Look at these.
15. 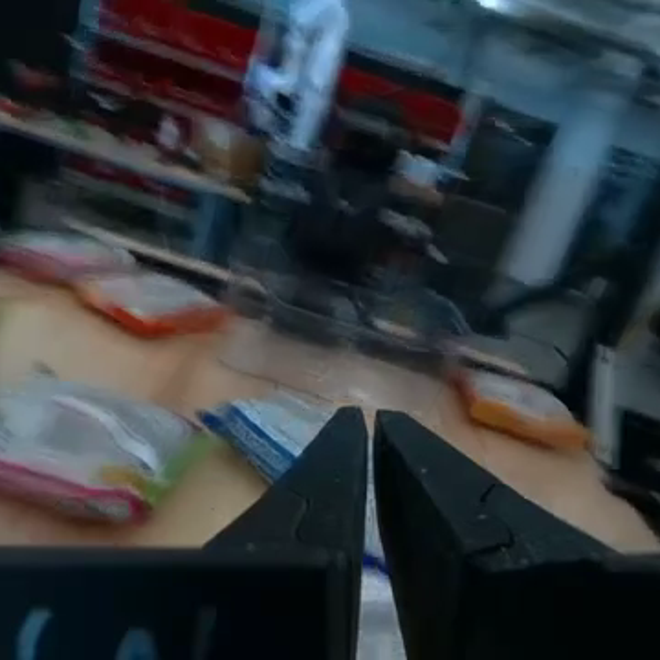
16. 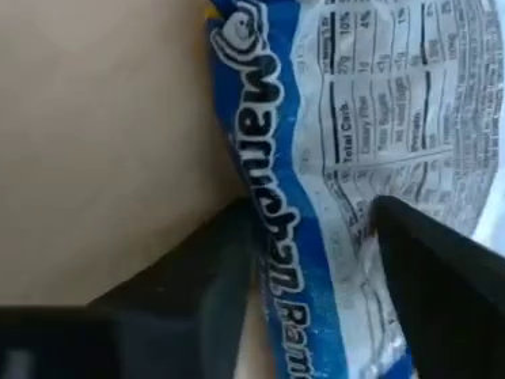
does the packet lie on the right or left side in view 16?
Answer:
right
